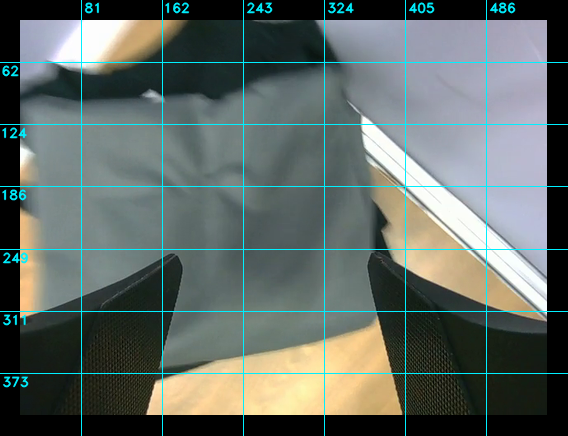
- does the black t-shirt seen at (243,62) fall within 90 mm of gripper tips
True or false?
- False.
